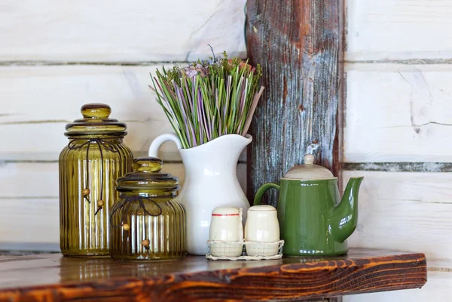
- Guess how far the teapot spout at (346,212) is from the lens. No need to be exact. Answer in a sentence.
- The camera's distance to the teapot spout at (346,212) comes out to 1.6 m.
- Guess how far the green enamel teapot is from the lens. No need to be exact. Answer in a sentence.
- The distance between the lens and the green enamel teapot is 1.6 m.
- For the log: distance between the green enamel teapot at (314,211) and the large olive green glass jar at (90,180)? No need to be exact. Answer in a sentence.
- The vector from the green enamel teapot at (314,211) to the large olive green glass jar at (90,180) has a length of 0.4 m.
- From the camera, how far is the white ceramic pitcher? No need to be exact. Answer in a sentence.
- The scene depth at the white ceramic pitcher is 1.6 m.
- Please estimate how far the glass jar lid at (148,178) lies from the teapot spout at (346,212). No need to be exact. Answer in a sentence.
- The vector from the glass jar lid at (148,178) to the teapot spout at (346,212) has a length of 0.3 m.
